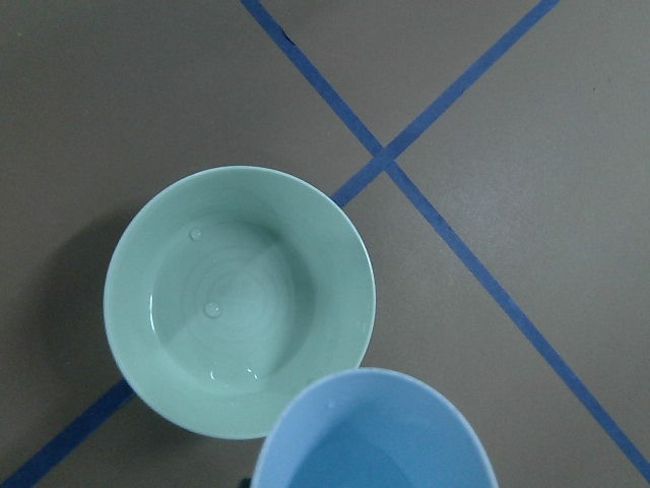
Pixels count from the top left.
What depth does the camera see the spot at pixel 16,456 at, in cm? 20.9 cm
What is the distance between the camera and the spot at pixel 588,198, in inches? 13.4 in
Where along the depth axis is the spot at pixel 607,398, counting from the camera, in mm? 316 mm
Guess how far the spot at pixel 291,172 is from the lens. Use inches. 10.8 in
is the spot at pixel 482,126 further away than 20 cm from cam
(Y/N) Y
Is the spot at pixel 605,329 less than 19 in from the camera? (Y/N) Y
